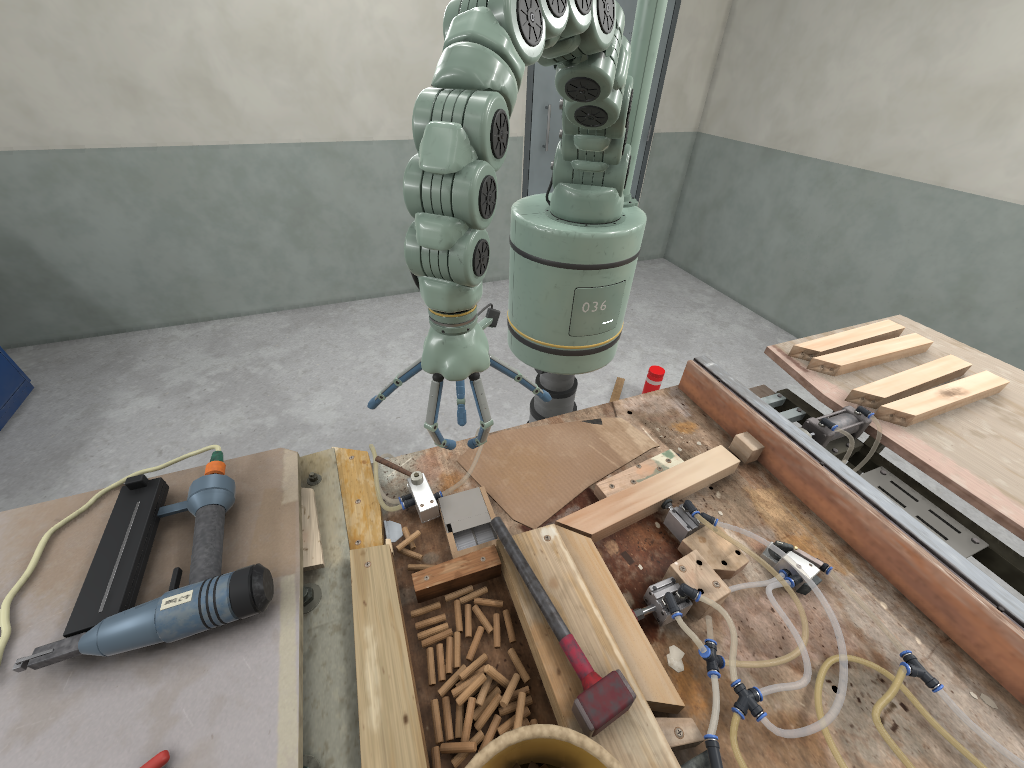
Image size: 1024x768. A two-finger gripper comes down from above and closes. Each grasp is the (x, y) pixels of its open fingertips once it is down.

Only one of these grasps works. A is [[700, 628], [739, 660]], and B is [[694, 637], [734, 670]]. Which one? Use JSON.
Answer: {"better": "B", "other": "slips"}

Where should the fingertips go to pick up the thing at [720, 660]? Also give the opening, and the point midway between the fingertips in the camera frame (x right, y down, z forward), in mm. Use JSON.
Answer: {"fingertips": [[691, 670], [725, 651]], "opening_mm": 59, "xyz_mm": [264, 372, 552]}

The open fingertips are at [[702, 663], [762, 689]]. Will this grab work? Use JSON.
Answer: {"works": false, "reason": "slips"}

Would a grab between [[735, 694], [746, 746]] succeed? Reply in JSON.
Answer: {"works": false, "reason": "finger_hits_object"}

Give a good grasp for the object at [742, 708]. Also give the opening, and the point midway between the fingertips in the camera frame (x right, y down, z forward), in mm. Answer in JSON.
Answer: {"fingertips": [[738, 739], [739, 673]], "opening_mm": 74, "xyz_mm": [289, 409, 524]}

